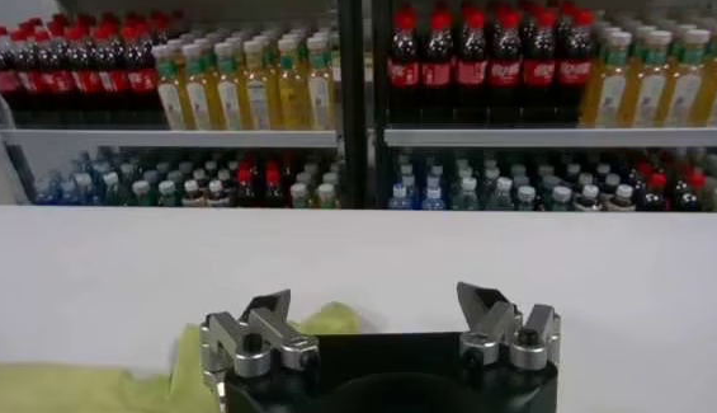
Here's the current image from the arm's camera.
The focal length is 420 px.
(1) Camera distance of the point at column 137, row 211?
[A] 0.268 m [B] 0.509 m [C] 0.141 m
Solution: [B] 0.509 m
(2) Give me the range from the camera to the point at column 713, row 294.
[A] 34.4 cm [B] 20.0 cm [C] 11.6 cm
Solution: [A] 34.4 cm
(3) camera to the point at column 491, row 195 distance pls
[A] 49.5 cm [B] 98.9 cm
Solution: [B] 98.9 cm
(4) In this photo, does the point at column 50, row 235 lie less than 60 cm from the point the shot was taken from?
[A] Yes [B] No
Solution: [A] Yes
